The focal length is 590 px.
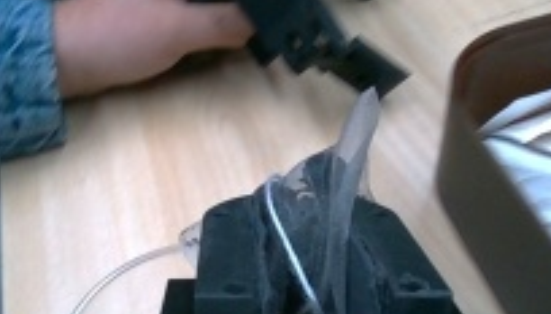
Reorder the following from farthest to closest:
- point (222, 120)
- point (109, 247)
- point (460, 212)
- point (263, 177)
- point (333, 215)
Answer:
point (222, 120) > point (263, 177) > point (109, 247) > point (460, 212) > point (333, 215)

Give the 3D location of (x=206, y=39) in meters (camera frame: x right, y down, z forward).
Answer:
(-0.036, -0.061, 0.310)

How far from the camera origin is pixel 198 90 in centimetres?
34.5

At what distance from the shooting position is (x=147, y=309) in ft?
0.824

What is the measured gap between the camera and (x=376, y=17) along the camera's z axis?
377mm

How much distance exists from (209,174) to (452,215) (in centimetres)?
12.0

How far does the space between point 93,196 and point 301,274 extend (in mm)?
223

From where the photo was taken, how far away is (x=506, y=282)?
22.6 centimetres

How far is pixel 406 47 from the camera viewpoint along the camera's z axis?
355 mm

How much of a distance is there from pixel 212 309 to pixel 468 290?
193mm

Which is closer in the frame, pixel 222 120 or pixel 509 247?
pixel 509 247

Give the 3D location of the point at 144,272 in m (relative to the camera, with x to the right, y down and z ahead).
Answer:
(-0.061, 0.053, 0.265)

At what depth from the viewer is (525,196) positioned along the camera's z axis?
0.653ft

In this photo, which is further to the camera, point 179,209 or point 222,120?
point 222,120

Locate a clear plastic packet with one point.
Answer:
(317, 244)

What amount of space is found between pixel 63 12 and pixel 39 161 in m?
0.081

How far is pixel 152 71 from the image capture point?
0.322m

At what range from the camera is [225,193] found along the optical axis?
0.292 meters
